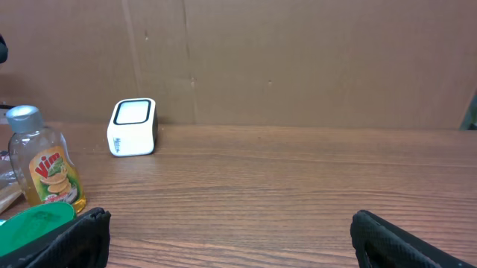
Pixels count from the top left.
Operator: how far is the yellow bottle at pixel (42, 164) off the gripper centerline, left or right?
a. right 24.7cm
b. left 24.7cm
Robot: b
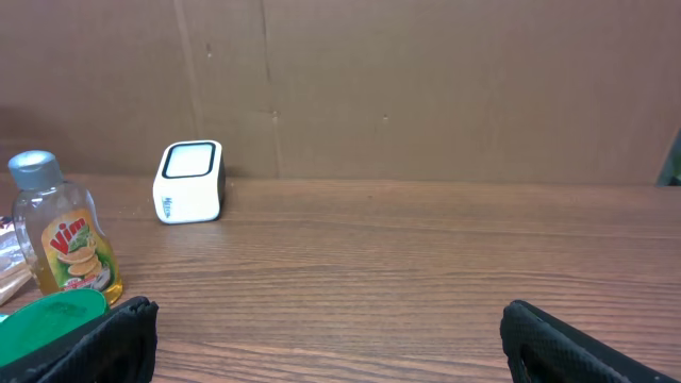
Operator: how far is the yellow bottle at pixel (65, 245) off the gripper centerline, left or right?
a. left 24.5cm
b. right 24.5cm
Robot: a
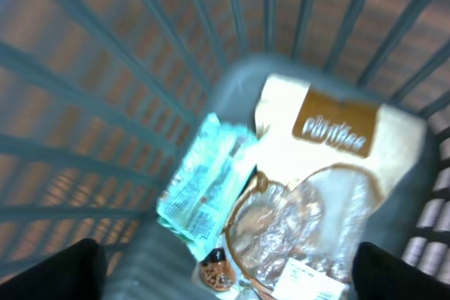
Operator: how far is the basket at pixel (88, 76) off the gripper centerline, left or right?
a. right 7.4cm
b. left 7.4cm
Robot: b
